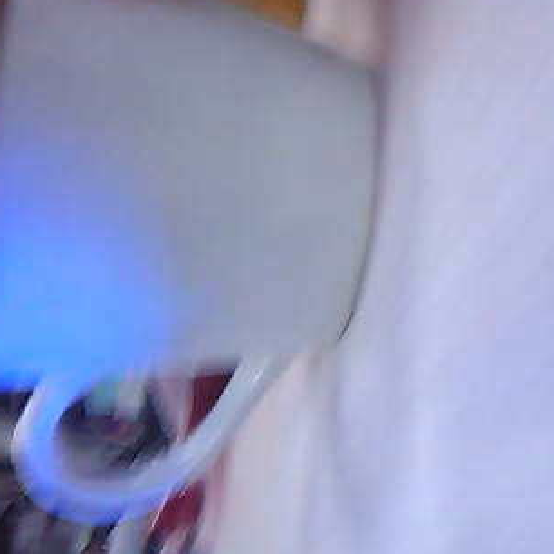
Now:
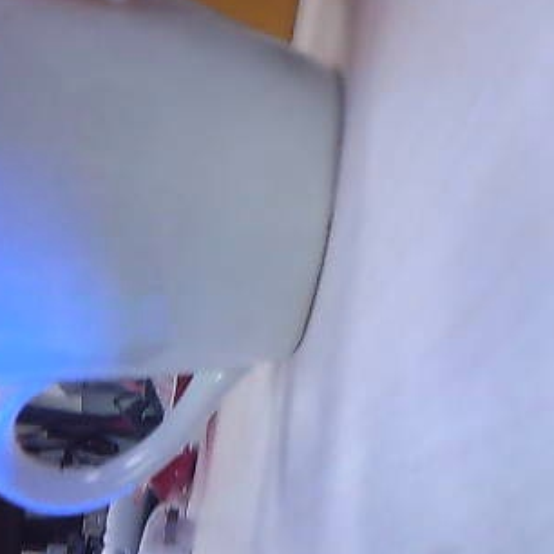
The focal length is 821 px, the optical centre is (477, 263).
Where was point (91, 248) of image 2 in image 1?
[145, 235]
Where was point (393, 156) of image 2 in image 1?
[453, 121]
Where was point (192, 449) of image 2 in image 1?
[198, 485]
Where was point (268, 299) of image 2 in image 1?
[314, 285]
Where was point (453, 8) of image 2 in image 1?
out of view
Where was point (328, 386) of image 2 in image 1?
[385, 360]
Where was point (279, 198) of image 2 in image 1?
[323, 183]
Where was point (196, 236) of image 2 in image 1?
[245, 222]
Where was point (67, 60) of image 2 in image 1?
[118, 51]
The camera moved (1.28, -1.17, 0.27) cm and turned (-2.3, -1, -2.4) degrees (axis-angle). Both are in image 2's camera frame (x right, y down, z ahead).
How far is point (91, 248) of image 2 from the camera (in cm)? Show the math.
Same point in image 1: (145, 235)
Lens distortion: small
Corrected for the turn = (145, 235) rotated by (2.3, 1, 2.4) degrees = (163, 189)
Disparity in x = 163 - 91 = 72 px
Pixels from centre = 163 - 477 = -314 px
Depth = (focal length * move right - pixels from centre * move ahead) / disparity = (821 * 1.28 - (-314) * 0.27) / 72 = (1050.88 - (-84.78)) / 72 = 1135.66 / 72 = 15.8 cm
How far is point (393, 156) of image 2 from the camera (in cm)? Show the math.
Same point in image 1: (453, 121)
Lens distortion: small
Corrected for the turn = (453, 121) rotated by (2.3, 1, 2.4) degrees = (474, 86)
Disparity in x = 474 - 393 = 81 px
Pixels from centre = 474 - 477 = -3 px
Depth = (focal length * move right - pixels from centre * move ahead) / disparity = (821 * 1.28 - (-3) * 0.27) / 81 = (1050.88 - (-0.81)) / 81 = 1051.69 / 81 = 13.0 cm
